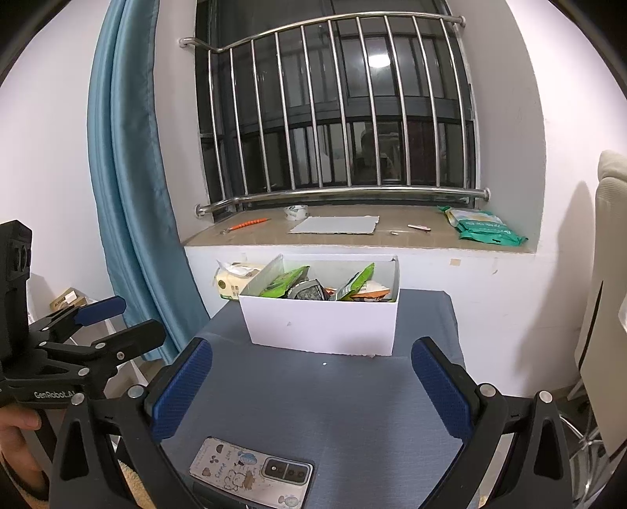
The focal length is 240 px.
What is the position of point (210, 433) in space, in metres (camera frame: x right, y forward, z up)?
(-0.151, 0.285, -0.250)

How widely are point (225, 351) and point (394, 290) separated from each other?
0.362m

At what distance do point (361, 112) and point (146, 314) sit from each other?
3.908ft

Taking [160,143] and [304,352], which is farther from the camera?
[160,143]

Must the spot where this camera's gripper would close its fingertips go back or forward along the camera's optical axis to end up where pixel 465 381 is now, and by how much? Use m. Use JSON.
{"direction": "back", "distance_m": 0.061}

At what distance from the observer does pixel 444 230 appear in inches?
26.02

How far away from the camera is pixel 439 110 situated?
2.491ft

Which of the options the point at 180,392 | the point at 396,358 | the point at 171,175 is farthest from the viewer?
the point at 171,175

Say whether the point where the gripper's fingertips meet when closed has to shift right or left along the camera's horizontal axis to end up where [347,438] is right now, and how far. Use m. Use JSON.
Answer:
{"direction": "right", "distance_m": 0.053}

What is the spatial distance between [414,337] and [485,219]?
534 mm

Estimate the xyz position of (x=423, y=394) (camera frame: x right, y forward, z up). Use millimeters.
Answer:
(184, 319, -199)

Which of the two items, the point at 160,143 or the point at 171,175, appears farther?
the point at 171,175

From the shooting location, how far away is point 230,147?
107.0 centimetres

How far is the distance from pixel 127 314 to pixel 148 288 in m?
0.334

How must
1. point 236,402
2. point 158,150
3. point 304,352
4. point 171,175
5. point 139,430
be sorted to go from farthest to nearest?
1. point 171,175
2. point 158,150
3. point 304,352
4. point 236,402
5. point 139,430

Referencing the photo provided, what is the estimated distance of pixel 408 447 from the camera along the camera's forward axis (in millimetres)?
241

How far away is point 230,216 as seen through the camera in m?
1.155

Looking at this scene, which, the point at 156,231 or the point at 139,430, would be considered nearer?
the point at 139,430

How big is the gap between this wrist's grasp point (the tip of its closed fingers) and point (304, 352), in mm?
340

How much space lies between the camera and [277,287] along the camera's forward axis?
49.8 centimetres

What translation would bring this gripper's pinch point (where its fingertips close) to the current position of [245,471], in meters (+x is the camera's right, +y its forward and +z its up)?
(-0.084, 0.094, -0.226)

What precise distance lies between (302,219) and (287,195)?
0.212 metres

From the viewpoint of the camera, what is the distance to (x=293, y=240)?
0.698 m

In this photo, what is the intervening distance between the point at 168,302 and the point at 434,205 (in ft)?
3.860

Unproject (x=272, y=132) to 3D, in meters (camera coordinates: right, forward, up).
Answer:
(-0.171, 0.986, 0.640)

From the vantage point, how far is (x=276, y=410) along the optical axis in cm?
32.8

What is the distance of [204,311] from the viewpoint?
898 millimetres
